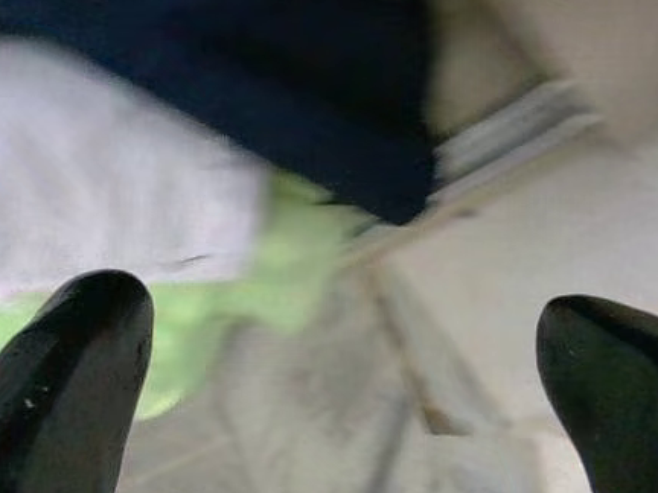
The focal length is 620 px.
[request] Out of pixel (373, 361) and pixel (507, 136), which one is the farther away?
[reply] pixel (373, 361)
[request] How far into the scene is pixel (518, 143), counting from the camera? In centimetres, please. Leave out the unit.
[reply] 54.0
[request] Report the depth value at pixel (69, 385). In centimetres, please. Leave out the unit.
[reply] 6.6
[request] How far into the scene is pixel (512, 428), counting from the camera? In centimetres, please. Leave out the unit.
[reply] 64.0
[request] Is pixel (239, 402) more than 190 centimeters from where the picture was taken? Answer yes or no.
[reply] no
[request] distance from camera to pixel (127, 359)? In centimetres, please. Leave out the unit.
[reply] 8.9
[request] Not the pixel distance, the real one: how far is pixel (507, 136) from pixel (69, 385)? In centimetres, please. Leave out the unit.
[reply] 51.4
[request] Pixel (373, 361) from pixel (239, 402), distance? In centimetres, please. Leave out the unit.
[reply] 21.0
